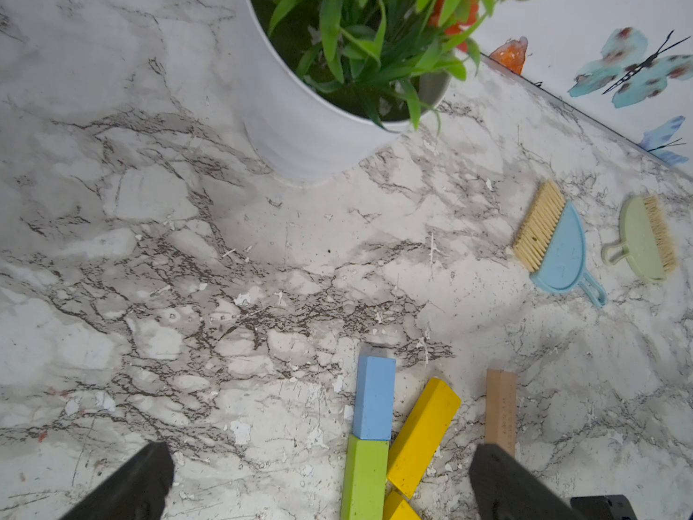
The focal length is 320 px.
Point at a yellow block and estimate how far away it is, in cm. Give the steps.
Pixel: (419, 439)
Endpoints: (402, 427), (438, 446)
Span in pixels = sqrt((438 - 402)**2 + (446 - 427)**2) = 41 px
Actual span ~ 3.4 cm
Distance from the camera = focal length * actual span / span in pixels = 320 * 3.4 / 41 = 26.5 cm
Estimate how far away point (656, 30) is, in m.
0.36
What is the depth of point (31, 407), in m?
0.19
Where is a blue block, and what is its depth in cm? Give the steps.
Pixel: (372, 421)
Endpoints: (356, 397), (393, 400)
Span in pixels = sqrt((393 - 356)**2 + (400 - 397)**2) = 37 px
Actual span ~ 3.1 cm
Distance from the camera = focal length * actual span / span in pixels = 320 * 3.1 / 37 = 26.8 cm
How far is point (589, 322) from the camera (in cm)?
39.0
